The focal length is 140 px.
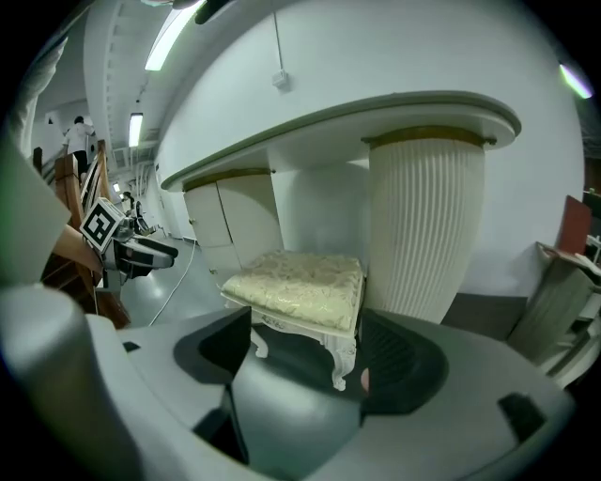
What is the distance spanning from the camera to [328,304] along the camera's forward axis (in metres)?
0.258

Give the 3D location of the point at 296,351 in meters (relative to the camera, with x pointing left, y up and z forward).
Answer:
(0.029, -0.495, 0.531)

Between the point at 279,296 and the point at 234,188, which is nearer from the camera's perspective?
the point at 279,296

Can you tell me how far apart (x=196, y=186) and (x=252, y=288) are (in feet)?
1.374

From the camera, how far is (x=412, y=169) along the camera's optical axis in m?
0.205

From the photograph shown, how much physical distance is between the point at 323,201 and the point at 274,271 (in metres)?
0.552

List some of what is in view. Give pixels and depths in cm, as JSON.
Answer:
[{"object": "stool", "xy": [300, 282], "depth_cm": 32.9}]

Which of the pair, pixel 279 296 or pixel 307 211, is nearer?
pixel 279 296

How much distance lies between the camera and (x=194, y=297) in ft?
3.181

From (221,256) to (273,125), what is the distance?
0.498 meters

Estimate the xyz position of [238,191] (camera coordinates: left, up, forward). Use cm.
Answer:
(23.0, 17.5, 47.1)

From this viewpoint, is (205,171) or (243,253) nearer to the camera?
(205,171)

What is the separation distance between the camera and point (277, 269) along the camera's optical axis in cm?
39.7

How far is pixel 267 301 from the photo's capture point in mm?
293

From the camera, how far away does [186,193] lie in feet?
1.443

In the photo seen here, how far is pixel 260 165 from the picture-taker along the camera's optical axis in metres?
0.474

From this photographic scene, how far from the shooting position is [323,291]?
0.291m

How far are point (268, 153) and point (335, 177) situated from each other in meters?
0.479
